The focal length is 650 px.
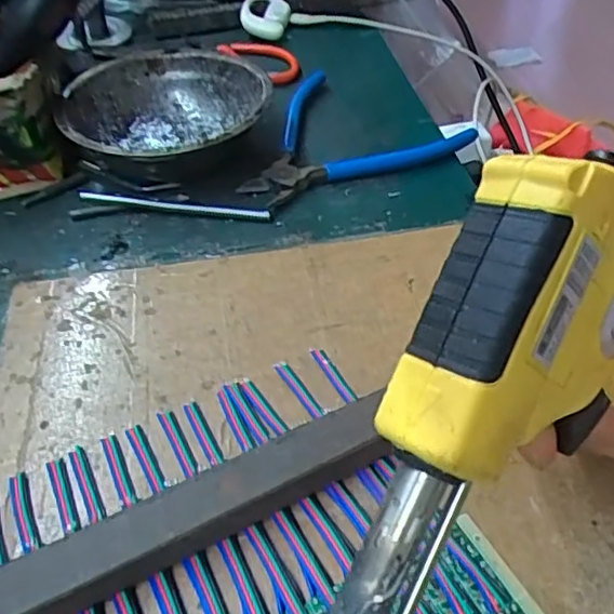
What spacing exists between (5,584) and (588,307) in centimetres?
19.4

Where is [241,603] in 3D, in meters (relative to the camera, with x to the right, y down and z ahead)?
(-0.022, 0.099, 0.217)

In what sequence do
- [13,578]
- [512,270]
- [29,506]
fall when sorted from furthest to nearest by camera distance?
[29,506]
[13,578]
[512,270]

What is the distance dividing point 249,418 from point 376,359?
0.064m

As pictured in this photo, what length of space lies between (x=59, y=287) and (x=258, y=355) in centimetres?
11.4

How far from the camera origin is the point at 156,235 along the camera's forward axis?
359 millimetres

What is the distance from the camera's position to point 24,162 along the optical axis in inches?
14.82

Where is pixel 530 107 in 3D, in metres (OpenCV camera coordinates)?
(0.344, -0.307, 0.996)

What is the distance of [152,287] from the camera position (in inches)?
12.87

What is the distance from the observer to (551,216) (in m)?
0.151

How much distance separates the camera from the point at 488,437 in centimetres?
15.1

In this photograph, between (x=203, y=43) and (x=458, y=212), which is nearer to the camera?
(x=458, y=212)

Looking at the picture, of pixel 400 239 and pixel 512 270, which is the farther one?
pixel 400 239

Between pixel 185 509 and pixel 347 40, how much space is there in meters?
0.420

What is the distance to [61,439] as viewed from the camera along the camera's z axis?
0.264m

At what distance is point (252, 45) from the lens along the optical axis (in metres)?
0.507

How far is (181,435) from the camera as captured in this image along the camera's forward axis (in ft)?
0.862

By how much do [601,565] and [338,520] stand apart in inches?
3.61

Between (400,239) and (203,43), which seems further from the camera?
(203,43)

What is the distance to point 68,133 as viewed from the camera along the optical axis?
367 mm

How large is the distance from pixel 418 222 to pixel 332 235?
0.160 feet

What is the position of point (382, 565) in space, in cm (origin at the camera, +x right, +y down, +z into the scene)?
(1.8, 6.3, 15.7)

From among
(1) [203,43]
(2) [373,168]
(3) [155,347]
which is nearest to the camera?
(3) [155,347]
